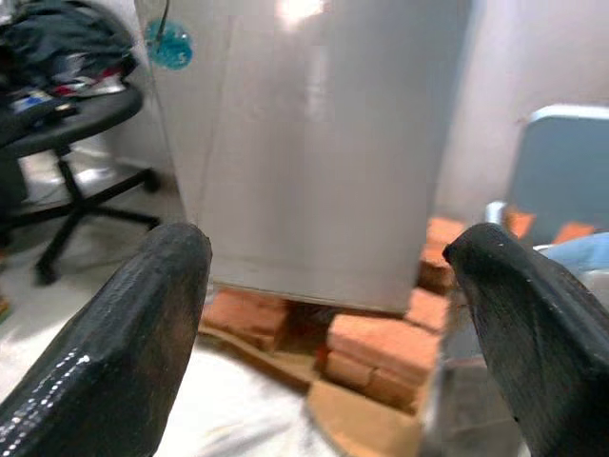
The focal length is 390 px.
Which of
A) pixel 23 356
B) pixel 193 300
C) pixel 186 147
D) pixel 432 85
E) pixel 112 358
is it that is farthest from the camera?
pixel 23 356

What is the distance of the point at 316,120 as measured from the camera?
0.585m

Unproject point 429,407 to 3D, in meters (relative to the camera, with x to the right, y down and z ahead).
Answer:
(0.271, 0.398, 0.837)

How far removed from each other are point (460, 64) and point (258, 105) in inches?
11.48

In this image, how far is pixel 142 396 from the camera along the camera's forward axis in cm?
6.5

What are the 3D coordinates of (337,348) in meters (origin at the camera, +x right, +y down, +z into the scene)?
(0.066, 0.255, 0.794)

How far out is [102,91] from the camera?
105.8 centimetres

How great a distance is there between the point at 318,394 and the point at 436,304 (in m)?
0.310

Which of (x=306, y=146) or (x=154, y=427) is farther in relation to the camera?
(x=306, y=146)

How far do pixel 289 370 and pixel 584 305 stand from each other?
866mm

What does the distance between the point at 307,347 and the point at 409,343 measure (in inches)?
11.39

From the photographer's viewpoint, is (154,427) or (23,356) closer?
(154,427)

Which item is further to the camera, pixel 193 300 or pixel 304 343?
pixel 304 343

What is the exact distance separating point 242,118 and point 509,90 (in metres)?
0.629

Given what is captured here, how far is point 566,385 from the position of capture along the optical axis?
62 mm

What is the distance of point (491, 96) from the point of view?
0.888 meters

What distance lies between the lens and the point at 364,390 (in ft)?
2.693

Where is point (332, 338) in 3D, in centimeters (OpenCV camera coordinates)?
(5.6, 23.0, 78.4)

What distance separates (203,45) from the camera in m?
0.568

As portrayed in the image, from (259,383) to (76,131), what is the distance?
77.6 centimetres

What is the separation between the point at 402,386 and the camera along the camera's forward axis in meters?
0.767

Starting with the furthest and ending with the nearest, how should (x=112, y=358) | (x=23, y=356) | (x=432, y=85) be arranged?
(x=23, y=356), (x=432, y=85), (x=112, y=358)

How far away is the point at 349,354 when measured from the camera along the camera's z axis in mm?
787
